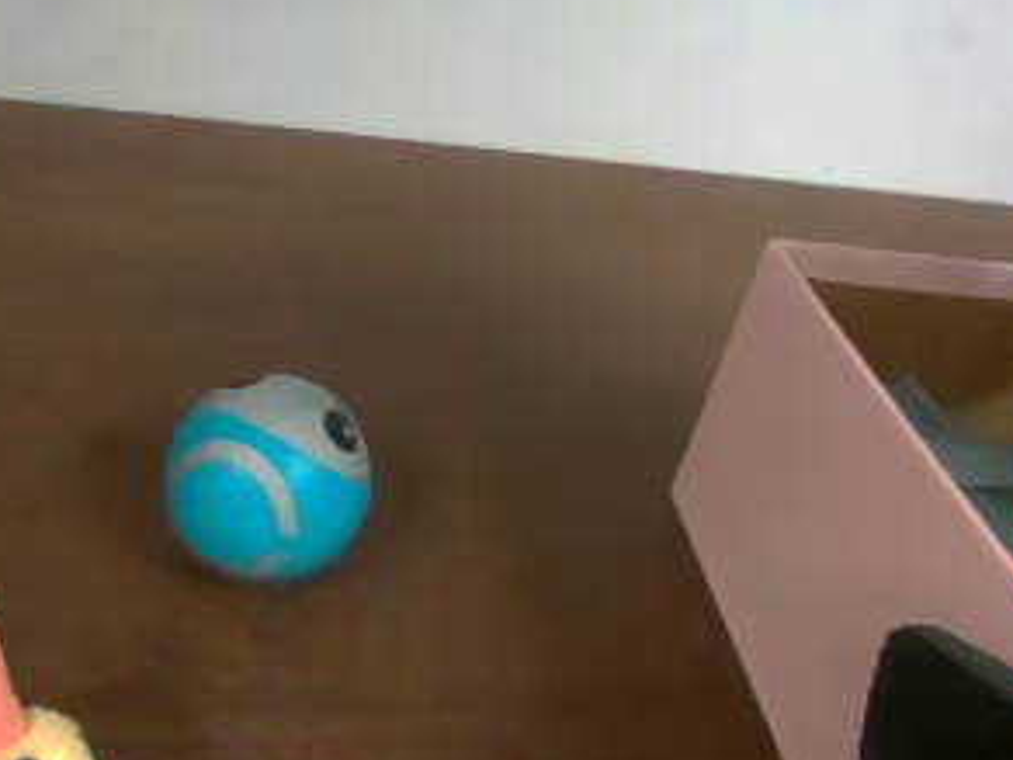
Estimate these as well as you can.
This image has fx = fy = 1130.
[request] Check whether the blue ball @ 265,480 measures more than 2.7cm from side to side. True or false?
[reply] true
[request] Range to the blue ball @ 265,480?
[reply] about 0.297m
